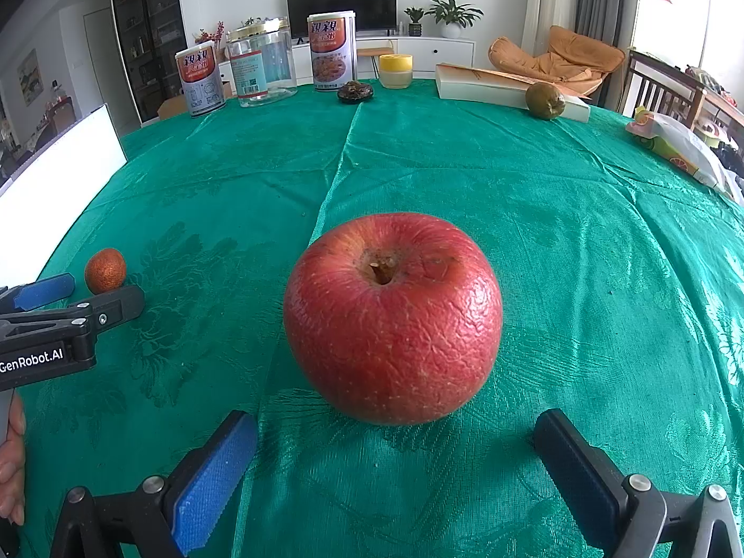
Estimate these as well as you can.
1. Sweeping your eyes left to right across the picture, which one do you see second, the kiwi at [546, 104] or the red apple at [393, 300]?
the kiwi
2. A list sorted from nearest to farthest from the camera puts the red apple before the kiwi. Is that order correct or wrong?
correct
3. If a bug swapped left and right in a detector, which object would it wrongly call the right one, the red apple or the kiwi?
the red apple
